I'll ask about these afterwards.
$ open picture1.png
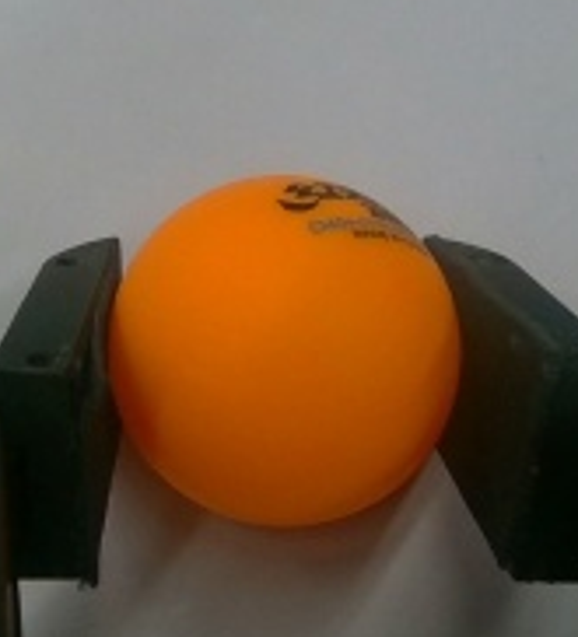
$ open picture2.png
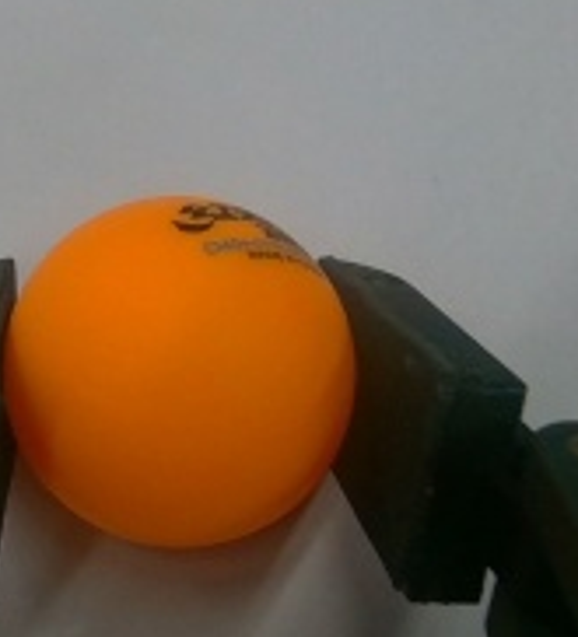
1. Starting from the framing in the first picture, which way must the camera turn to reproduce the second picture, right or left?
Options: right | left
right
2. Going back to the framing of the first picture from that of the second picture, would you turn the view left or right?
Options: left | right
left
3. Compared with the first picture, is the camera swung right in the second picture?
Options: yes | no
yes
